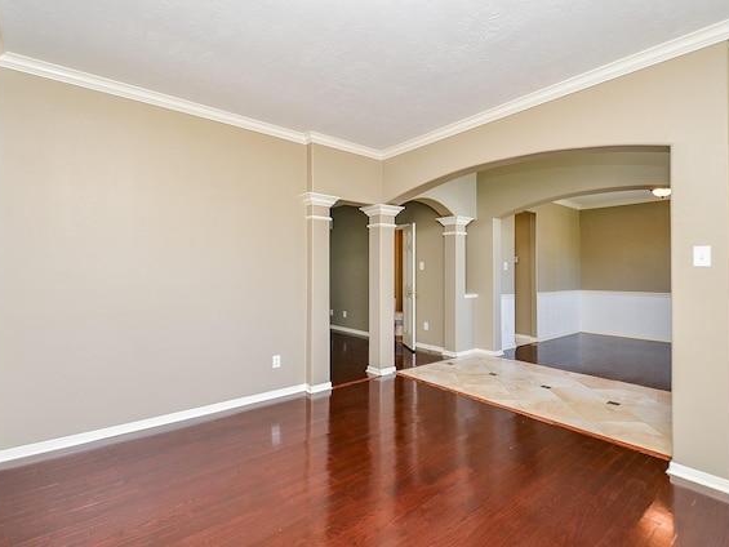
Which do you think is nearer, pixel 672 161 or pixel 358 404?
pixel 672 161

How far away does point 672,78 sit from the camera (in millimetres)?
2458

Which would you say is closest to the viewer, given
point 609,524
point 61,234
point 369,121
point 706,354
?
point 609,524

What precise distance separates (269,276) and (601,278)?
7.21 metres

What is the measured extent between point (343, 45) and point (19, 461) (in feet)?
11.8

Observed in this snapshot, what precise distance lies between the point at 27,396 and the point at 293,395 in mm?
2148

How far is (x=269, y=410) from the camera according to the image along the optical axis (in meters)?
3.66

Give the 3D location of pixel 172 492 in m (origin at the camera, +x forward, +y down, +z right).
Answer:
(2.34, 1.33, -1.16)

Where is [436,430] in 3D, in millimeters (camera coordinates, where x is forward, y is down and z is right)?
(3192, 1323, 613)

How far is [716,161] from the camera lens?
2289 millimetres

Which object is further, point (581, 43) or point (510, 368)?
point (510, 368)

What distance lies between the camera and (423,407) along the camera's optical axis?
12.2 ft

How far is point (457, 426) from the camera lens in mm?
3278

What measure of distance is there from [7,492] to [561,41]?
14.5 ft

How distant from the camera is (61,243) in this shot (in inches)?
115

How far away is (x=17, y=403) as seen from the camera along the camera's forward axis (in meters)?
2.75

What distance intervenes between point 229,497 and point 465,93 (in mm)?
3360

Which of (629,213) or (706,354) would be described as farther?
(629,213)

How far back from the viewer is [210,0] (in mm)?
2103

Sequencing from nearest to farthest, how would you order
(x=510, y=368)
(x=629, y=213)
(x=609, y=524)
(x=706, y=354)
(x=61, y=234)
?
(x=609, y=524) < (x=706, y=354) < (x=61, y=234) < (x=510, y=368) < (x=629, y=213)

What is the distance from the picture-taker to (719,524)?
1.95 m

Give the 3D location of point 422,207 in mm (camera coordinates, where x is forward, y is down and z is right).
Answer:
(6345, -1111, 980)

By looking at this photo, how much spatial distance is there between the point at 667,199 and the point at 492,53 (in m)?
6.29
